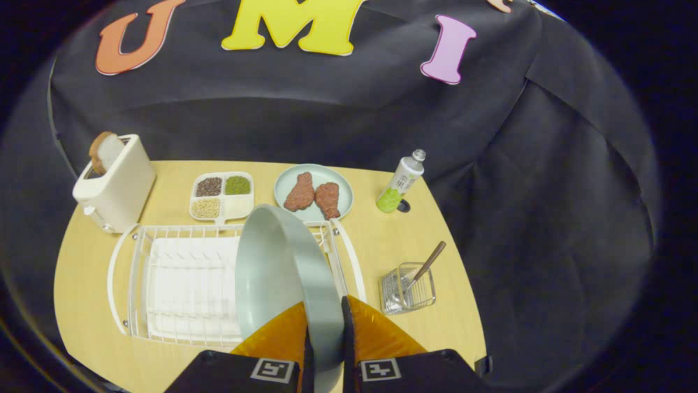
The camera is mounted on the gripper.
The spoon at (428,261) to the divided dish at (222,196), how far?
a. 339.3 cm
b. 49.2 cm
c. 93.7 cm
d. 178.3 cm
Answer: b.
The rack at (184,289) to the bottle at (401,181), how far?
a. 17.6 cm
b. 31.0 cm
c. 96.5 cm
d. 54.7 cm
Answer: d.
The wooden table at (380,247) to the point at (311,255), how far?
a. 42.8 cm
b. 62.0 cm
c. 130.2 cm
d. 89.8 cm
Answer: a.
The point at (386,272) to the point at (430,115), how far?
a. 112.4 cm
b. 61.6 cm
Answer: b.
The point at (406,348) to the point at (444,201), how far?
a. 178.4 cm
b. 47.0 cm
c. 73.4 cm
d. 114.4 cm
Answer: d.
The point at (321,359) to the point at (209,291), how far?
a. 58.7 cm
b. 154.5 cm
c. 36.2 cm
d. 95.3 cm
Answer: c.
